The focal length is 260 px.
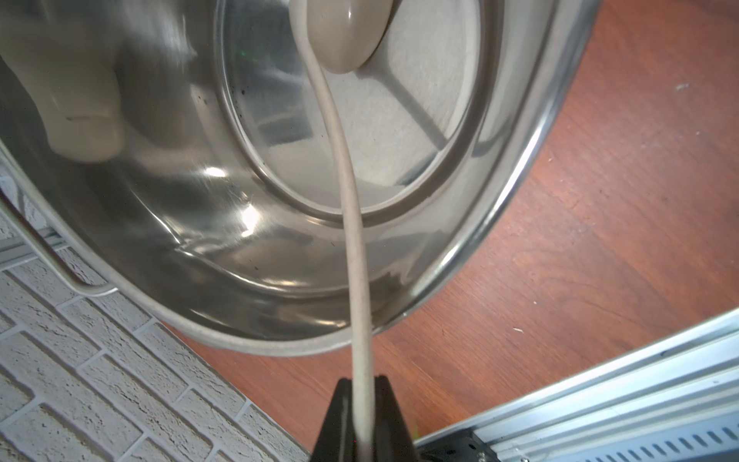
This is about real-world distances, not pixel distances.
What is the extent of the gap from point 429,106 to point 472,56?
4.1cm

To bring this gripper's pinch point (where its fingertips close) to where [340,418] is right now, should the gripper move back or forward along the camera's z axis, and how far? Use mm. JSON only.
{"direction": "back", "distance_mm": 23}

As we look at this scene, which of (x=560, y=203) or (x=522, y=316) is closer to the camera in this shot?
(x=560, y=203)

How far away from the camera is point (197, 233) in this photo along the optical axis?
0.642 ft

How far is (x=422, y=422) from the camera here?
36.7cm

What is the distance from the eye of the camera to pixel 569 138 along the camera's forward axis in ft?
0.625

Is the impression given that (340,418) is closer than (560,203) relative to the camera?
Yes

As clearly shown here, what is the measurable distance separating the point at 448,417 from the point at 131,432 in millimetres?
520

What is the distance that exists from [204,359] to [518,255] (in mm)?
546

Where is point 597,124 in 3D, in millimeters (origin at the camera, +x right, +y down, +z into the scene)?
(164, -75, 182)

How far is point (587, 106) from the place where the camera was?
18.0 centimetres

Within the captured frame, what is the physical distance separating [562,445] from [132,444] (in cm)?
63.5

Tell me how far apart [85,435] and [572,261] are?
0.697 meters

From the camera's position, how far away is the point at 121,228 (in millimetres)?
167

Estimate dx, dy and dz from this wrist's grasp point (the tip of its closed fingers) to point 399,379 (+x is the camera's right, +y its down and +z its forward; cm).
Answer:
(4.7, 12.7, 25.3)

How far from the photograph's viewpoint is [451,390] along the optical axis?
0.326 m

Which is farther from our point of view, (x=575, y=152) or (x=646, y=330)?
(x=646, y=330)

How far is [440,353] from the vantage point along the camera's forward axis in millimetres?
310

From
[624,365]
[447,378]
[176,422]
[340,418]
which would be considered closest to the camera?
[340,418]

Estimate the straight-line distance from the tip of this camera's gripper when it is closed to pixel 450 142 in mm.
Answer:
183

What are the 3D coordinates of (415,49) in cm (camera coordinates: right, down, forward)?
(3.8, -13.1, 19.3)

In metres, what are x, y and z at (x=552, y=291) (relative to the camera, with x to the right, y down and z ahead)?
(0.174, 0.046, 0.239)

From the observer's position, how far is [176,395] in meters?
0.500

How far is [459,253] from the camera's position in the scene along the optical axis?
0.251 feet

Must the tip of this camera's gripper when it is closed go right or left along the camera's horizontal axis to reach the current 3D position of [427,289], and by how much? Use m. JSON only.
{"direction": "right", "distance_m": 0.021}

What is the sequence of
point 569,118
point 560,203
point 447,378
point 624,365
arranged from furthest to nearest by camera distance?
point 447,378
point 624,365
point 560,203
point 569,118
